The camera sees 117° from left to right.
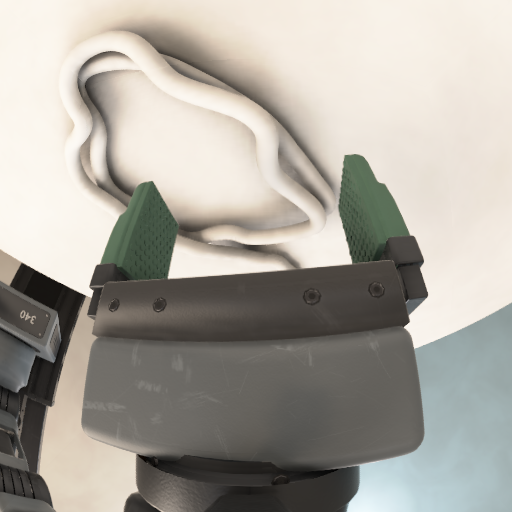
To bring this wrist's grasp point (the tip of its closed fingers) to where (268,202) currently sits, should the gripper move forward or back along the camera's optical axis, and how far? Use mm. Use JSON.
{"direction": "forward", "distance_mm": 88}

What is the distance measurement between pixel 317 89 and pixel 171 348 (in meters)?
0.17

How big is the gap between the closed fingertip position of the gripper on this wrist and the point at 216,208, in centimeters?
10.1

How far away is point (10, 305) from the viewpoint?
31.1 cm

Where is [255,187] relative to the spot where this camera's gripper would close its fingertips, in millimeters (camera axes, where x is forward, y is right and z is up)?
(76, 3, 24)

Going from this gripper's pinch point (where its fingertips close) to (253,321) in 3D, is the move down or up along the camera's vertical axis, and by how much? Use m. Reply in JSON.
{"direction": "down", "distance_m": 0.050}

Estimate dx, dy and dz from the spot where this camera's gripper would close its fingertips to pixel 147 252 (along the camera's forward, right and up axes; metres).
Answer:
(-0.019, -0.047, -0.031)

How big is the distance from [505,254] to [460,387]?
1.47m

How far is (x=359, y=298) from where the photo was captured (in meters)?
0.06

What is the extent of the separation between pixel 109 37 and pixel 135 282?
14.3 cm

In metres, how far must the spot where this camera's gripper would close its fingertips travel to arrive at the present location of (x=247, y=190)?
0.08

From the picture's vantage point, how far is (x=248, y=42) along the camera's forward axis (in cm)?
11.4

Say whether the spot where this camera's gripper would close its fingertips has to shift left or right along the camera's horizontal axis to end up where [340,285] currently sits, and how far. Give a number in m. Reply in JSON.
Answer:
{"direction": "right", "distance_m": 0.025}

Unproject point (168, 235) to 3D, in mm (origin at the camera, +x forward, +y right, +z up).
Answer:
(132, -48, 11)

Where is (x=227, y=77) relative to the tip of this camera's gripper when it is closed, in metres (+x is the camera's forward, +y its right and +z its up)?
(0.005, -0.015, 0.082)

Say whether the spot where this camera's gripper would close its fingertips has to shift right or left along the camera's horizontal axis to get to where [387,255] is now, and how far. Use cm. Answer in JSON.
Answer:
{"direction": "right", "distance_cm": 4.7}

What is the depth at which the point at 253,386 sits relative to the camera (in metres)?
0.05

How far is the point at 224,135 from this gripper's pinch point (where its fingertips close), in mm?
70

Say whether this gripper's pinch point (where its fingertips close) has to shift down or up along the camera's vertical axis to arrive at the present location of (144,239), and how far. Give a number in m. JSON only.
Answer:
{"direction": "down", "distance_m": 0.025}

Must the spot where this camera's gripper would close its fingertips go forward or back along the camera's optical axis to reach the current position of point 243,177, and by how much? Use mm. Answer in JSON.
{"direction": "forward", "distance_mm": 68}
